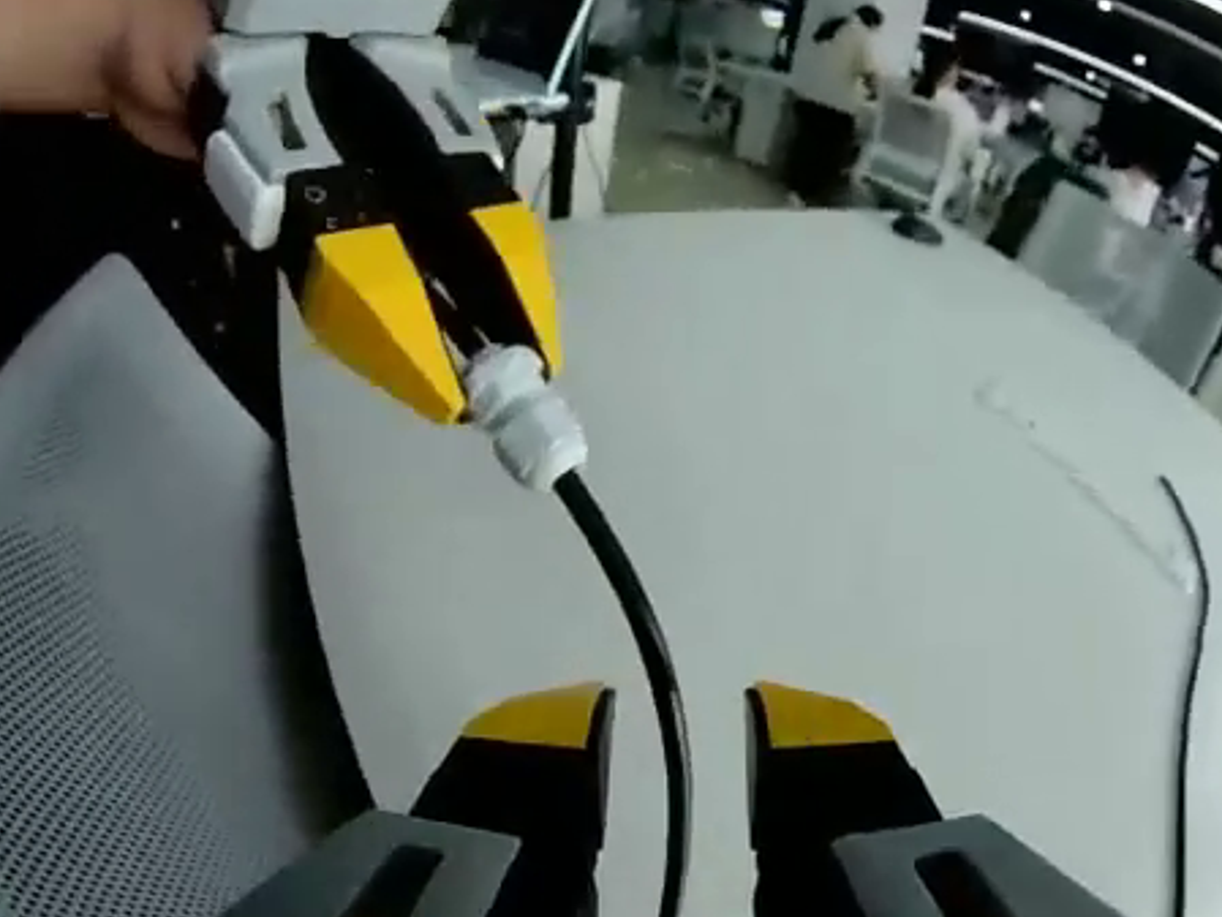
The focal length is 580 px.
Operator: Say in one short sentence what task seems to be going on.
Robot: Two grippers seem to be handling a black cable with a white fitting on it.
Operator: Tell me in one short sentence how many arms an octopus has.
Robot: An octopus has eight arms.
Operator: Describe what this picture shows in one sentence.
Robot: A yellow-tipped gripper holds a white fitting on a black cable over a pale table, with a second gripper's jaws in the foreground and people in an office behind.
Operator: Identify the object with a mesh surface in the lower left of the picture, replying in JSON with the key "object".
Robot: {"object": "chair back"}
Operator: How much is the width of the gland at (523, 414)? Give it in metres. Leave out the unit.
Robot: 0.018
